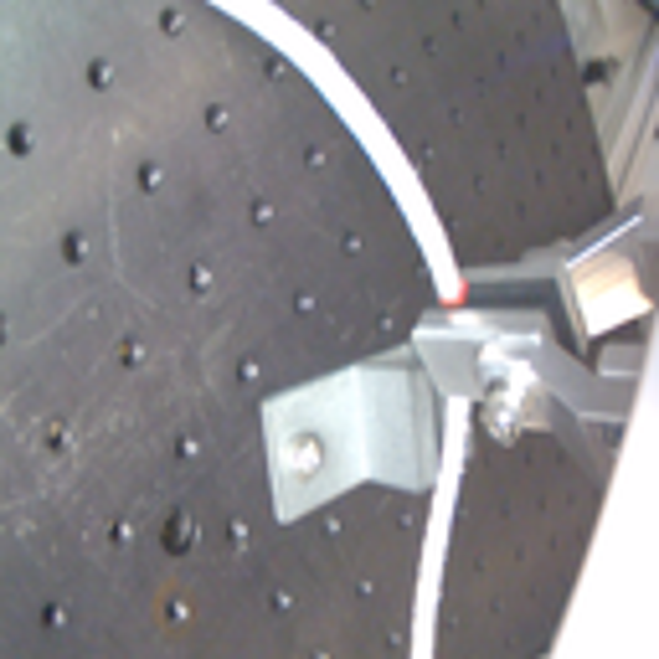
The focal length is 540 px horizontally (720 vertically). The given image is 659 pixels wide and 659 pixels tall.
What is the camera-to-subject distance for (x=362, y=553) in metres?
0.181

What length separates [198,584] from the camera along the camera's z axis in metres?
0.143

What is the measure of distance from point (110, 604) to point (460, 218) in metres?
0.167

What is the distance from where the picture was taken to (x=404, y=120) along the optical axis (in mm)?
195

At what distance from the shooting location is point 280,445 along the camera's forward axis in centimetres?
15.9

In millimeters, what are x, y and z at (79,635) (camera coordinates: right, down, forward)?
(-63, 59, 122)

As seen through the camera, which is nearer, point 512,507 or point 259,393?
point 259,393

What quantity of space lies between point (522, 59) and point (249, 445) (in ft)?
0.663

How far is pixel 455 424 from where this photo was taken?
15.0cm

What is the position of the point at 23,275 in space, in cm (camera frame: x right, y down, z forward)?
(-7.2, -0.9, 11.5)

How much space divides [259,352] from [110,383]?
0.147 ft

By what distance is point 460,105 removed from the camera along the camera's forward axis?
0.217 meters

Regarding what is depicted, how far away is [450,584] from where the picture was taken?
211mm

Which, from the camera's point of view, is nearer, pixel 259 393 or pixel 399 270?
pixel 259 393

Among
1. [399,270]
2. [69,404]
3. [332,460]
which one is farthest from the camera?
[399,270]

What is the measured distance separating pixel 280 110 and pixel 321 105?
1.6cm

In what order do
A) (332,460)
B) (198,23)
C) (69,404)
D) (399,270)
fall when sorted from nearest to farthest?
(69,404), (198,23), (332,460), (399,270)

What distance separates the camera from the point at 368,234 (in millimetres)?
183

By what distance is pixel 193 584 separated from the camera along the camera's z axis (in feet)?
0.466

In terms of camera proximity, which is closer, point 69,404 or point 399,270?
point 69,404

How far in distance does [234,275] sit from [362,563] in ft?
0.287

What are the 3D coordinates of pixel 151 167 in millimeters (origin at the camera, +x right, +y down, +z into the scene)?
(-46, -32, 136)

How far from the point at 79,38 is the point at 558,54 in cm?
25.8
